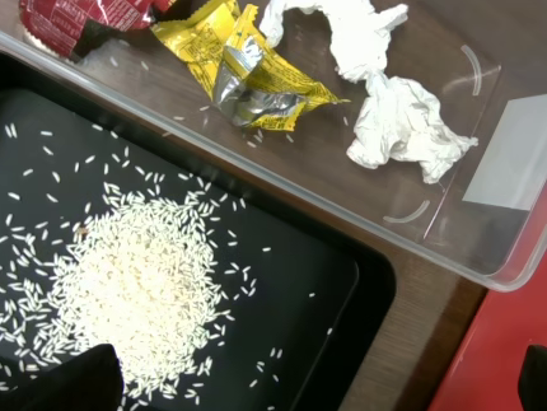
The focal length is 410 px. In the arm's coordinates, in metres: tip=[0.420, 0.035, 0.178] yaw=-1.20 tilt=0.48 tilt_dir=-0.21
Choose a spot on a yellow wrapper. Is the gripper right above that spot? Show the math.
Yellow wrapper: pixel (211, 40)
Spot straight below the gripper: (243, 255)
Offset right in the picture ≈ -0.021 m
Offset up in the picture ≈ 0.131 m
Picture right, in the arm's axes = (cos(yaw), sin(yaw)) = (cos(-1.20), sin(-1.20)) = (0.362, -0.932)
Picture up, in the arm's axes = (-sin(yaw), cos(yaw)) = (0.932, 0.362)
Move = offset right × picture right + offset up × picture up = -0.021 × (0.362, -0.932) + 0.131 × (0.932, 0.362) = (0.114, 0.067) m
Target = tip + move = (0.420, 0.035) + (0.114, 0.067) = (0.534, 0.102) m
Distance to move = √(0.114² + 0.067²) = 0.132 m
Lined up (within 0.02 m)? 0.132 ≥ 0.02, so no
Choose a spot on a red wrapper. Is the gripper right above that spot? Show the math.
Red wrapper: pixel (59, 10)
Spot straight below the gripper: (243, 255)
Offset right in the picture ≈ -0.097 m
Offset up in the picture ≈ 0.134 m
Picture right, in the arm's axes = (cos(yaw), sin(yaw)) = (cos(-1.20), sin(-1.20)) = (0.362, -0.932)
Picture up, in the arm's axes = (-sin(yaw), cos(yaw)) = (0.932, 0.362)
Move = offset right × picture right + offset up × picture up = -0.097 × (0.362, -0.932) + 0.134 × (0.932, 0.362) = (0.090, 0.139) m
Target = tip + move = (0.420, 0.035) + (0.090, 0.139) = (0.510, 0.174) m
Distance to move = √(0.090² + 0.139²) = 0.166 m
Lined up (within 0.02 m)? 0.166 ≥ 0.02, so no
